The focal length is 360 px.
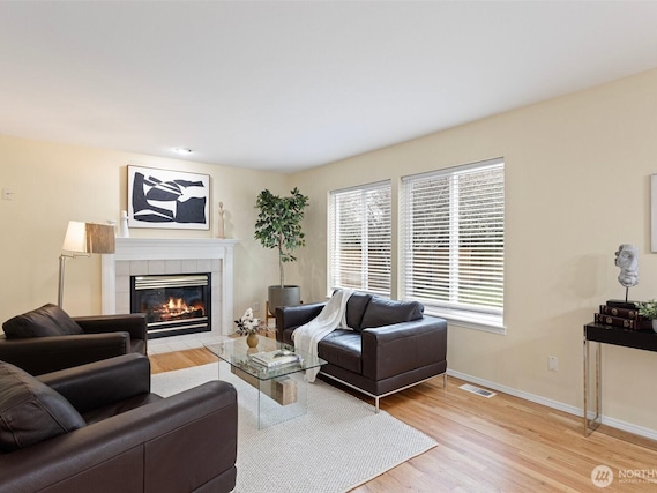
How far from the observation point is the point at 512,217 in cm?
330

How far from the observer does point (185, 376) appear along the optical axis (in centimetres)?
369

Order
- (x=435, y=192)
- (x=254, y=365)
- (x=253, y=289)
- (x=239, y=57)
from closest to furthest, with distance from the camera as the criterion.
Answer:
(x=239, y=57) → (x=254, y=365) → (x=435, y=192) → (x=253, y=289)

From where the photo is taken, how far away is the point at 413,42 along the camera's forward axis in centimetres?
218

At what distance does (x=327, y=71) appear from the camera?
2543mm

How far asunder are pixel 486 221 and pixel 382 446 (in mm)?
2290

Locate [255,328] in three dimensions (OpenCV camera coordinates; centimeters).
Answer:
(-66, 75, 324)

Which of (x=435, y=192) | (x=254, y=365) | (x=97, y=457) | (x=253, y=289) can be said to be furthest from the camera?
(x=253, y=289)

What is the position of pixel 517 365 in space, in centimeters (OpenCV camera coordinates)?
(171, 107, 322)

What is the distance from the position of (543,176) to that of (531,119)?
52 cm

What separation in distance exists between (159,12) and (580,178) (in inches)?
124

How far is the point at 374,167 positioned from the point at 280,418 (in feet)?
10.3

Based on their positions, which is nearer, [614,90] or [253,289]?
[614,90]

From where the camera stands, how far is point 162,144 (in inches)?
171

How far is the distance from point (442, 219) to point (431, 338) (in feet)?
4.42

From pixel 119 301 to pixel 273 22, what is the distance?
13.4ft

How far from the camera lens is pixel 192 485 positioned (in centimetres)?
152

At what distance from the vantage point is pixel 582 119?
285 cm

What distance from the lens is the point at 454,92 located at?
289 centimetres

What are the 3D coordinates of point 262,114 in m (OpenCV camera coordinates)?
(-0.62, -1.25, 3.38)

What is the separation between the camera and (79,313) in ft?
14.3

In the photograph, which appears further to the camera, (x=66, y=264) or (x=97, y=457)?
(x=66, y=264)

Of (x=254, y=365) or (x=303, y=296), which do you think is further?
(x=303, y=296)
